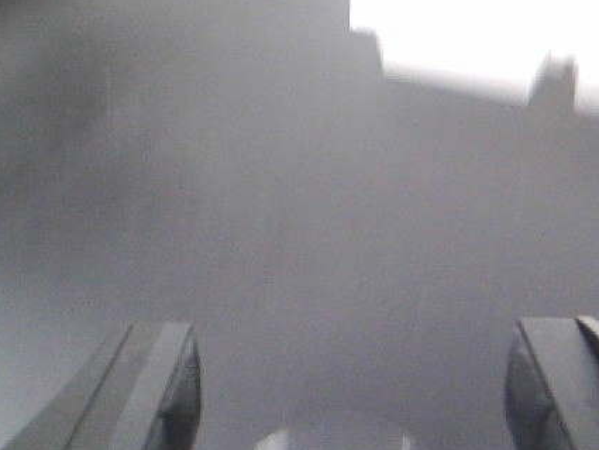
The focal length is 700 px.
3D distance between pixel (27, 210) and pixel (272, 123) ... 16.8 centimeters.
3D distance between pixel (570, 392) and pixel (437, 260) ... 28.4 centimeters.
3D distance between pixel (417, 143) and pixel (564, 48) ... 11.4 centimeters.
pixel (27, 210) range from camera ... 44.5 centimeters.
